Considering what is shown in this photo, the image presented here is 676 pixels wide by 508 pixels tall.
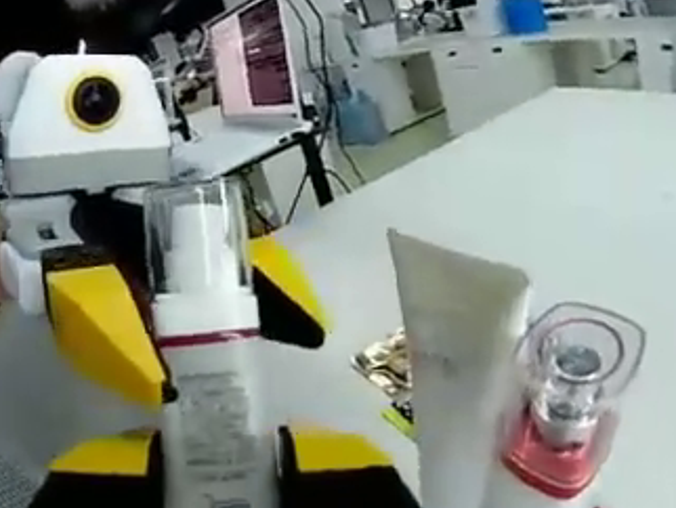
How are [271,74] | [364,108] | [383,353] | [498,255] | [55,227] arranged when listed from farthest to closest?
[364,108] → [271,74] → [498,255] → [383,353] → [55,227]

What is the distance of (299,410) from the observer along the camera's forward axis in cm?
34.3

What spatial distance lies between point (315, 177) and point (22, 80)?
0.768m

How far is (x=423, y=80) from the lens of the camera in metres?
3.713

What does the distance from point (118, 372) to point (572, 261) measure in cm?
44.1

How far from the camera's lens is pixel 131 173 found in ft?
0.603

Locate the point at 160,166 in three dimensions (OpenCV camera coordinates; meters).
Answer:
(-0.083, -0.042, 0.194)

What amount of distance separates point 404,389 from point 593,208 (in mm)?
348

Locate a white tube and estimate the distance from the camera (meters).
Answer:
(454, 360), 0.150 meters

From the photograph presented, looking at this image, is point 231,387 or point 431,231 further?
point 431,231

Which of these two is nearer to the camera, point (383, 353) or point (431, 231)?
point (383, 353)

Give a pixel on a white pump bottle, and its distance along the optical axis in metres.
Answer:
[213,443], 0.095 metres

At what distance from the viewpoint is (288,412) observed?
0.344m

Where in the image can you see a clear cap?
(557, 433)

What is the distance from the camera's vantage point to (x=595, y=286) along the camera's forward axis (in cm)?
37.3

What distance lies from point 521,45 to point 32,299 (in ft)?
9.202

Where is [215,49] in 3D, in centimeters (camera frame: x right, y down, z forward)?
(-25.0, -44.8, 86.4)

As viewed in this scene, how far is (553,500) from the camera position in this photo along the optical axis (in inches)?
4.64

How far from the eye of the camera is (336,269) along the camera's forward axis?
537mm

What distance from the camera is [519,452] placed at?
0.425ft
